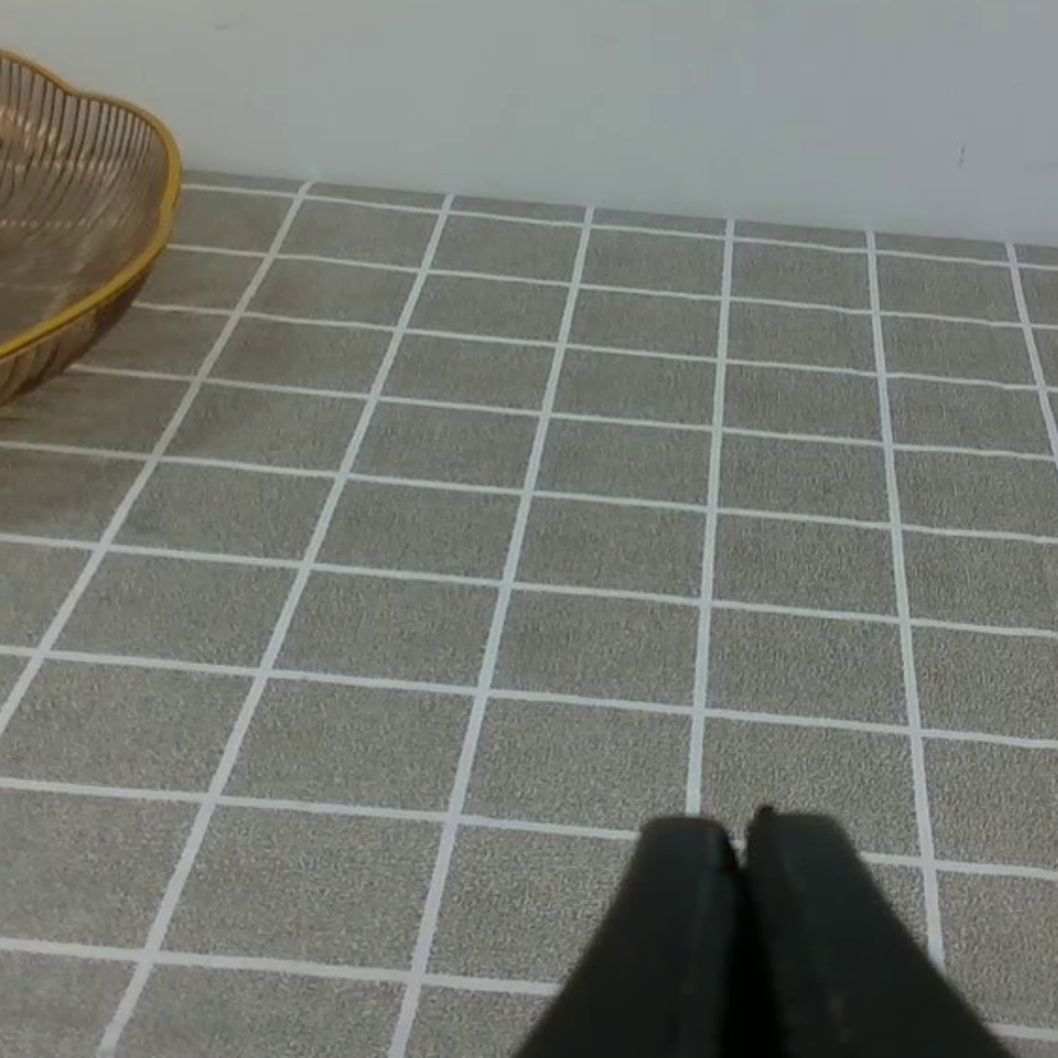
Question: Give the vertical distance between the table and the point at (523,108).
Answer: 3.3cm

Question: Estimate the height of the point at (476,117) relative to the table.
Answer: 2.7cm

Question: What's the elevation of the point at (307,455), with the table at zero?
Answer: 0.0cm

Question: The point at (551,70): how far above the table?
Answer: 4.6cm

